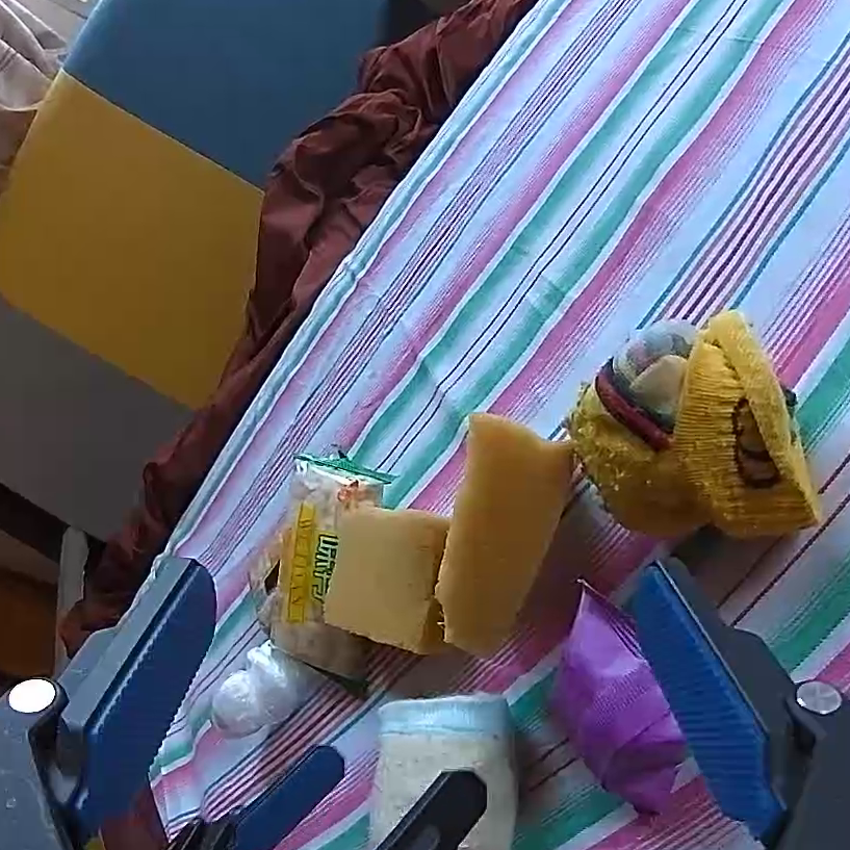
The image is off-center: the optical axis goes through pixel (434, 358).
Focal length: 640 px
Q: Along the camera axes (x right, y down, z forward), how far is the small purple pouch from the camera in each direction? Give signed values in mm.
A: (46, 79, 143)
Q: From the gripper camera's point of view, where exactly is the yellow sponge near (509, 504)? Please answer with x, y, z in mm using the axes x right, y down, z forward.
A: (25, 34, 184)
